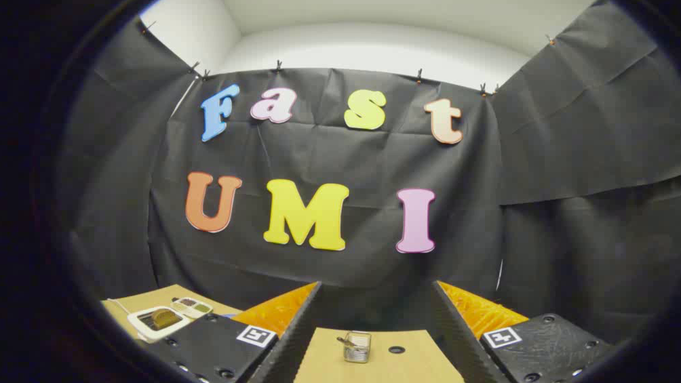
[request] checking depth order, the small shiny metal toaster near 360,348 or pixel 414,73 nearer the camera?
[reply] the small shiny metal toaster near 360,348
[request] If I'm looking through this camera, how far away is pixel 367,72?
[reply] around 101.5 centimetres
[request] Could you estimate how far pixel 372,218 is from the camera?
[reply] around 89.3 centimetres
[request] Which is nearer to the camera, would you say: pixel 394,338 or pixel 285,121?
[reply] pixel 394,338
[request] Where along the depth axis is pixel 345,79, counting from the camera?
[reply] around 101.5 centimetres
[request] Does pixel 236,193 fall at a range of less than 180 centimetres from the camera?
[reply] yes
